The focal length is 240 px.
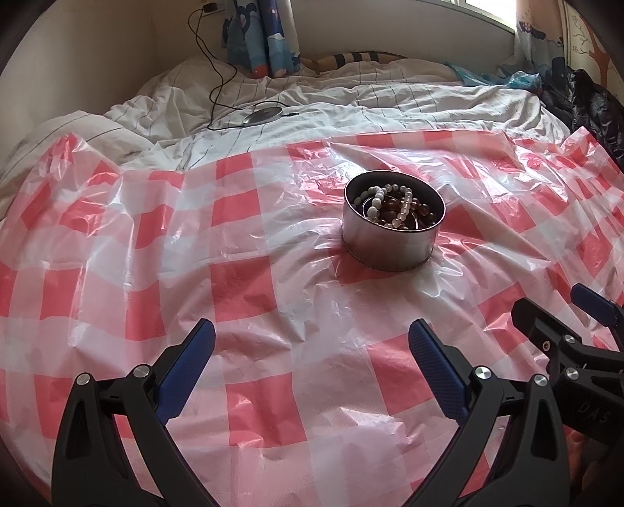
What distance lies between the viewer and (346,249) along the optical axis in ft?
0.753

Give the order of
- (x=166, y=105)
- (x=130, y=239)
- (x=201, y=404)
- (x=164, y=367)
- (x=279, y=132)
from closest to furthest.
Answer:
(x=164, y=367)
(x=201, y=404)
(x=130, y=239)
(x=279, y=132)
(x=166, y=105)

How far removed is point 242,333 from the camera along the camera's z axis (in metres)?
0.185

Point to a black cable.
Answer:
[226, 127]

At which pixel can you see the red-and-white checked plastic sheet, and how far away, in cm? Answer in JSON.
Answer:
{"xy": [242, 281], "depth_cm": 20.9}

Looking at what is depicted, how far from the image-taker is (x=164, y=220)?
251 mm

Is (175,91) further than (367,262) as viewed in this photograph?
Yes

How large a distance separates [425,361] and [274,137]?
437 mm

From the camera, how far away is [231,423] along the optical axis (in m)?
0.135

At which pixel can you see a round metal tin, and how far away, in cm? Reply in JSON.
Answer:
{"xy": [390, 246], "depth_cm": 19.2}

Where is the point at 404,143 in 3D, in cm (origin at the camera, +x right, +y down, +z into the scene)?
(15.2, -17.9, 33.9)

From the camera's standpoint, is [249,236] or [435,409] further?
[249,236]

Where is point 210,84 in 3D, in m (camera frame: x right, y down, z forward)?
(-0.316, -0.538, 0.573)

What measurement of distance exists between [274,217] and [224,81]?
2.185ft

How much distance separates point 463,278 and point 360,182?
139 mm

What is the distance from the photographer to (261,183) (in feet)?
0.970

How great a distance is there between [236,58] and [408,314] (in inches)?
37.48

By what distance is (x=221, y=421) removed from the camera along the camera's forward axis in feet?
0.442

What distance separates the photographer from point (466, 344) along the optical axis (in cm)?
14.8

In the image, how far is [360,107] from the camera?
529 millimetres

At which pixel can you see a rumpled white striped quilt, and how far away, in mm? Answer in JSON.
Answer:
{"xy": [351, 101], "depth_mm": 562}
